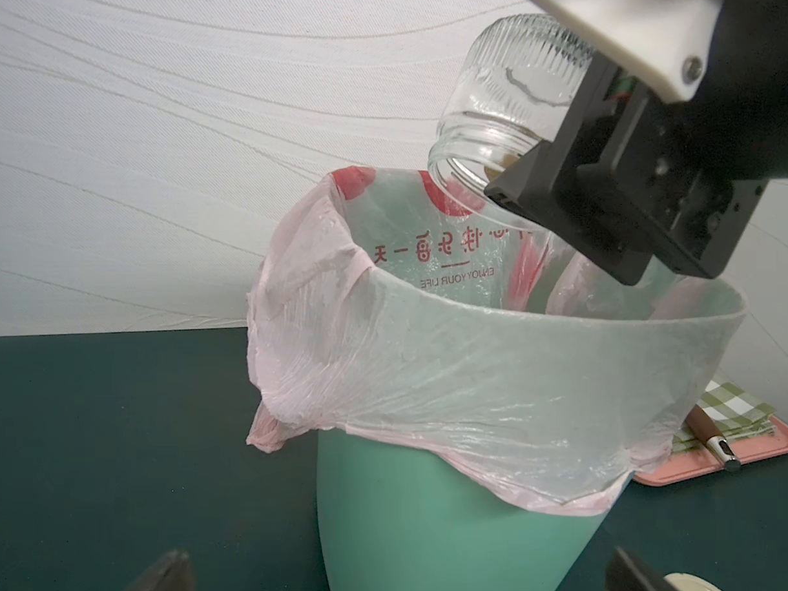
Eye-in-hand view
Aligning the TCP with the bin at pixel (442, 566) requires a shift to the right.
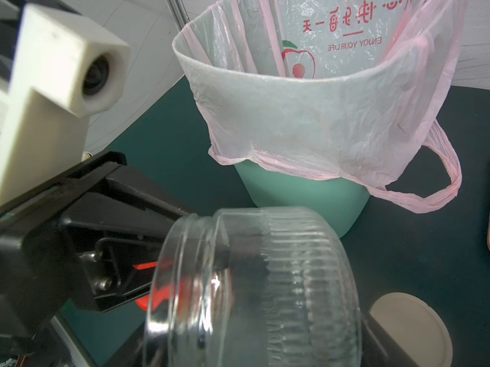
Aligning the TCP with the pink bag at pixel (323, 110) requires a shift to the right.
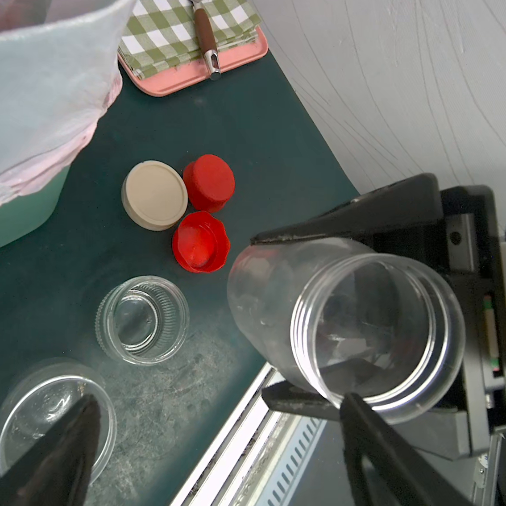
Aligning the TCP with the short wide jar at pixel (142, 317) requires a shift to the left.
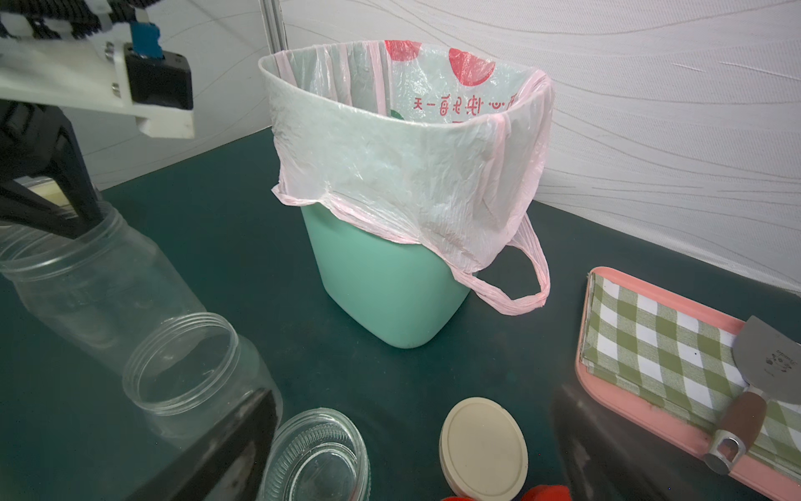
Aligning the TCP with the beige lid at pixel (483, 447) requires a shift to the right.
